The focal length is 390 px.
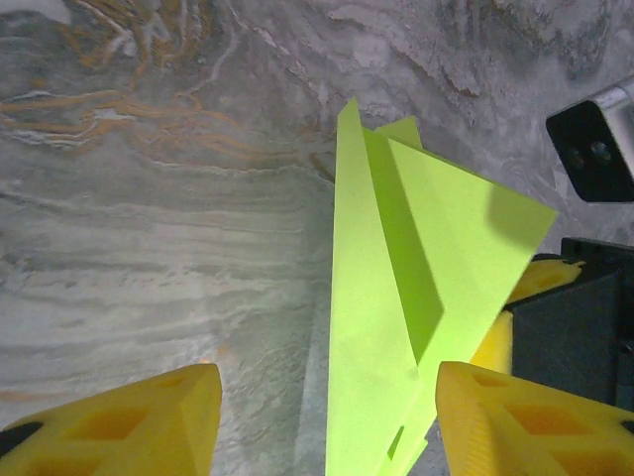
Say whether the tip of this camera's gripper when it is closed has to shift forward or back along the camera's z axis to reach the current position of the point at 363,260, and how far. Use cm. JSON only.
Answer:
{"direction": "forward", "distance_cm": 4.2}

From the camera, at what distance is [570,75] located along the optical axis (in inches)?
12.54

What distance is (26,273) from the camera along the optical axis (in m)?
0.111

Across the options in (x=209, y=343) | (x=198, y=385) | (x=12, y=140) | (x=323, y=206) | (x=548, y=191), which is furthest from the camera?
(x=548, y=191)

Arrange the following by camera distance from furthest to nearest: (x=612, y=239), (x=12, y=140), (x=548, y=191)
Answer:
(x=612, y=239) → (x=548, y=191) → (x=12, y=140)

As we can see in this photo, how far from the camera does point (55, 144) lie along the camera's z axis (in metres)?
0.112

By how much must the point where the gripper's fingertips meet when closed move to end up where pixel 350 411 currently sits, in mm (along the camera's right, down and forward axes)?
(9, 30, 53)

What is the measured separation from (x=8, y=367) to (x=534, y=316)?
0.529ft

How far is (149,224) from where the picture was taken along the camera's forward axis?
130 mm

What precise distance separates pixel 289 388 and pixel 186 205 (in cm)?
9.3

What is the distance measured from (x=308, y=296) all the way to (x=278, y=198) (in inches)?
1.81

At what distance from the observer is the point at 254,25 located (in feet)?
0.477

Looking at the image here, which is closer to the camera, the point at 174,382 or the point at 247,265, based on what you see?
the point at 174,382

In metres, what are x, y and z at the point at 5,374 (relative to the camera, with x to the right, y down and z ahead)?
(-0.091, 0.039, 0.110)

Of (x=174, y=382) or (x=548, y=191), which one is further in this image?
(x=548, y=191)

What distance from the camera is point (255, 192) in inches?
6.02

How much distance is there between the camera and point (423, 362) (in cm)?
12.8

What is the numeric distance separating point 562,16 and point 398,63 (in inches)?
7.88

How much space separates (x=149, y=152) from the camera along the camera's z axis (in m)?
0.128

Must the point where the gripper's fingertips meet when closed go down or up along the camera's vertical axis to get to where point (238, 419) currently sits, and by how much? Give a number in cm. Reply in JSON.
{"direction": "down", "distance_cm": 3.9}

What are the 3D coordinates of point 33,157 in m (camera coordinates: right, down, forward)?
(-0.082, -0.023, 0.109)

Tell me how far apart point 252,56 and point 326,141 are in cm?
4.6

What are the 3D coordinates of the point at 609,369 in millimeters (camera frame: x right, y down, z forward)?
(94, 43, 125)

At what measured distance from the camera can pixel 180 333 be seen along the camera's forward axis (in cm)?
14.1

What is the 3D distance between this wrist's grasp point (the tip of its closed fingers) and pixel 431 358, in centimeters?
4.8

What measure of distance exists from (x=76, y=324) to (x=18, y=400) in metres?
0.025

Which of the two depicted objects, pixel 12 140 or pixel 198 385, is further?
pixel 12 140
